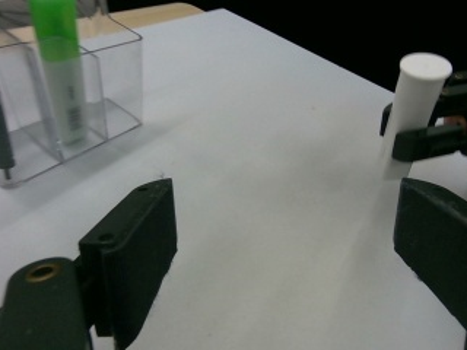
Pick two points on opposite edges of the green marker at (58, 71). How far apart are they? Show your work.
Physical span: about 2.2 cm
Edges: (44, 73), (80, 69)
Span in pixels = sqrt((80 - 44)^2 + (73 - 69)^2) = 36 px
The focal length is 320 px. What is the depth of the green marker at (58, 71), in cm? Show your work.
Depth = focal length * physical span / span in pixels = 320 * 2.2 / 36 = 19.6 cm
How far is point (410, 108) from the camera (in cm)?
20.5
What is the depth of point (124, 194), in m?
0.25
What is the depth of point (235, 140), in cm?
32.6
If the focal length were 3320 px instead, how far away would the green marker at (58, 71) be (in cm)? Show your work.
Depth = focal length * physical span / span in pixels = 3320 * 2.2 / 36 = 202.9 cm
